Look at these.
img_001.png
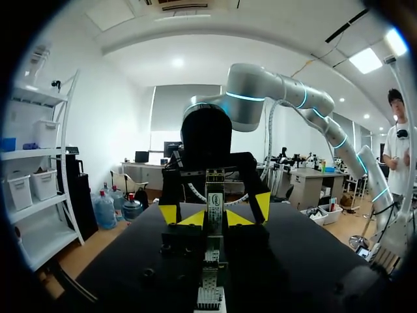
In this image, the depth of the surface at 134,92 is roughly 244 cm.
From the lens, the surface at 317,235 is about 31 cm away.
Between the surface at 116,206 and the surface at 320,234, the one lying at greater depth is the surface at 116,206.
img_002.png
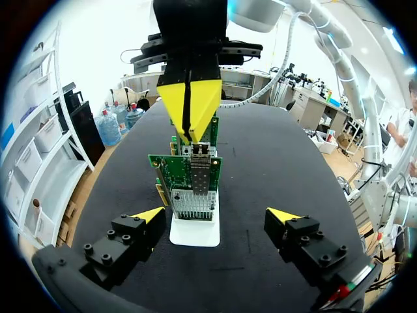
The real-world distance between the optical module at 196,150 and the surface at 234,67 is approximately 278 cm.
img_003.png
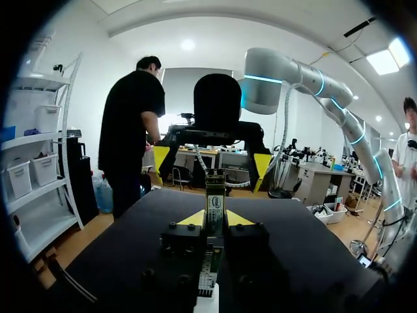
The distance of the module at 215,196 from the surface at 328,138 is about 337 cm.
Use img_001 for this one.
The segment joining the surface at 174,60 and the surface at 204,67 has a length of 59 cm.
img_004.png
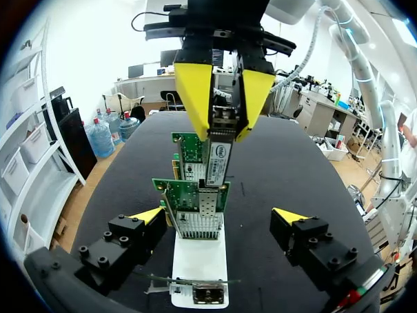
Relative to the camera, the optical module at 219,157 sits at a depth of 10 cm.
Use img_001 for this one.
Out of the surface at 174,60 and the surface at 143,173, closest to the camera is the surface at 174,60.
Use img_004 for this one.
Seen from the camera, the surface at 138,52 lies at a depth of 220 cm.
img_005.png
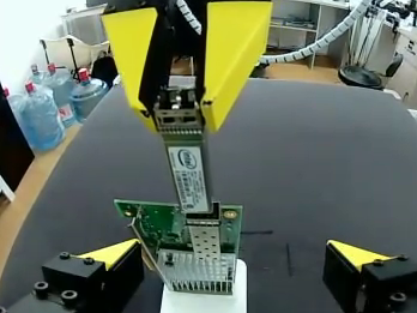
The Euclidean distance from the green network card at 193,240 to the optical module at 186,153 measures 6 cm.
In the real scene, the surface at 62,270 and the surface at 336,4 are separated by 254 cm, point to point.
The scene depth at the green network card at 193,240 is 13 cm.
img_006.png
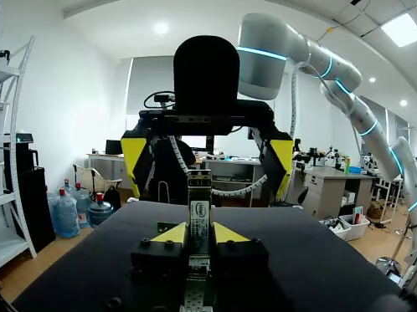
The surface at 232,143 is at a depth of 294 cm.
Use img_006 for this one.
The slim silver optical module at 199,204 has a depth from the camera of 11 cm.
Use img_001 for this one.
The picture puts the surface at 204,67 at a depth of 212 cm.
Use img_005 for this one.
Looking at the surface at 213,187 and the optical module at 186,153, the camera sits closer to the optical module at 186,153.
